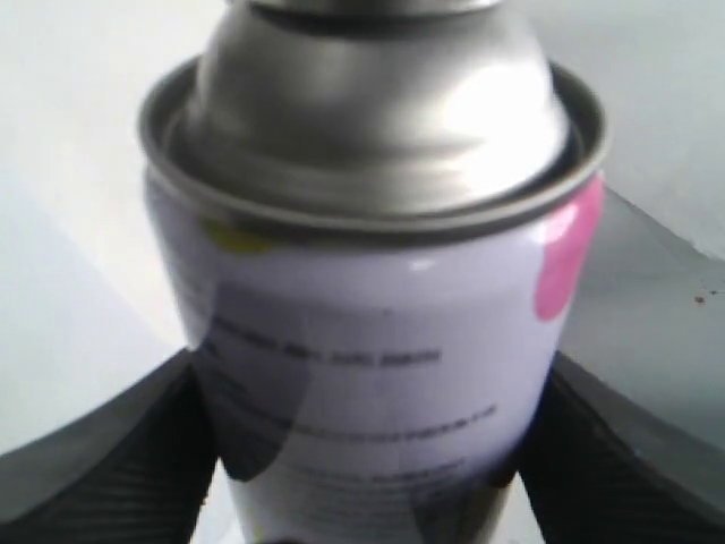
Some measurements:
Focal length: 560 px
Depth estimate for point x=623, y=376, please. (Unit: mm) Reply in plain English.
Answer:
From the lens, point x=623, y=376 is about 848 millimeters away.
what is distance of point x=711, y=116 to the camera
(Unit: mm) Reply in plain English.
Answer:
In this image, the depth of point x=711, y=116 is roughly 655 millimeters.
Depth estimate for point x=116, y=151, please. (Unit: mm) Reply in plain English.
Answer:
Point x=116, y=151 has a depth from the camera of 405 millimeters.
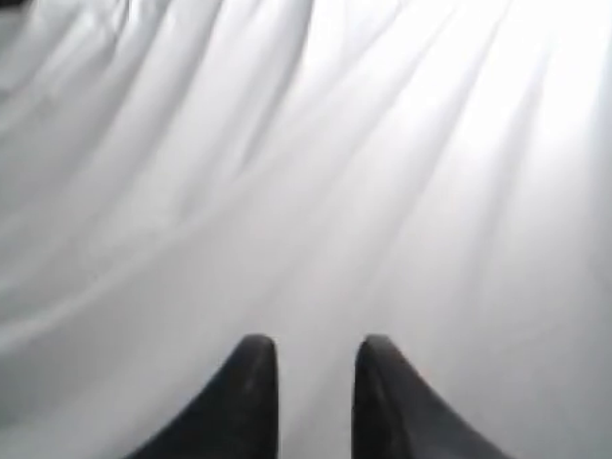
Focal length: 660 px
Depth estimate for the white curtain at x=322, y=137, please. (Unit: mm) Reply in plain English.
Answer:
From the lens, the white curtain at x=322, y=137 is about 1040 millimeters away.
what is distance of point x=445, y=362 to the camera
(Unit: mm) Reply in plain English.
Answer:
In this image, the depth of point x=445, y=362 is roughly 954 millimeters.
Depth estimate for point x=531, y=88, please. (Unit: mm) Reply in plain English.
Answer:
Point x=531, y=88 has a depth from the camera of 932 millimeters.
